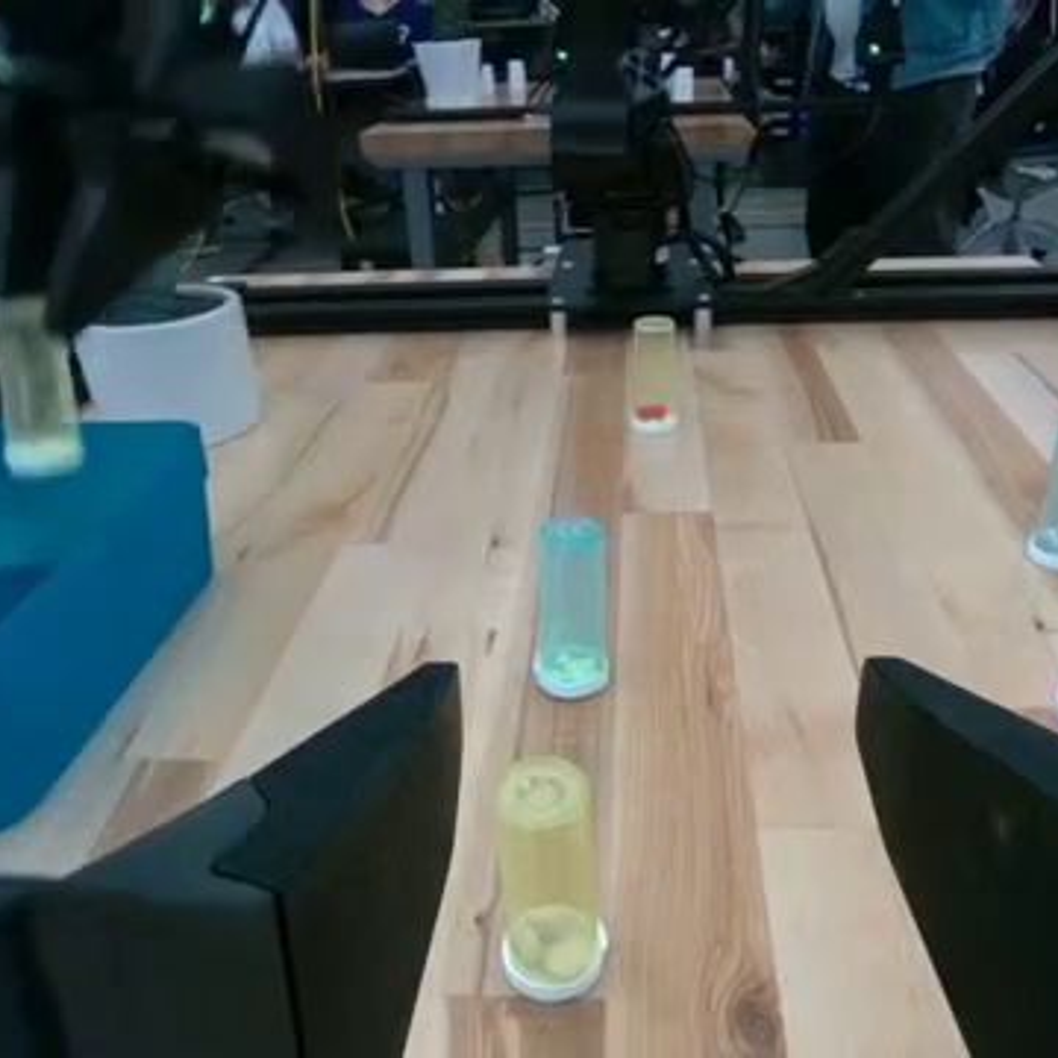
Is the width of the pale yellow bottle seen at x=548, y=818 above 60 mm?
No
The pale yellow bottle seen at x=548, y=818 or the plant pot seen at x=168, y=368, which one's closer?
I'd say the pale yellow bottle.
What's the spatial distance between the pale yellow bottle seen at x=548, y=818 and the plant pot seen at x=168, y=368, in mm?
424 mm
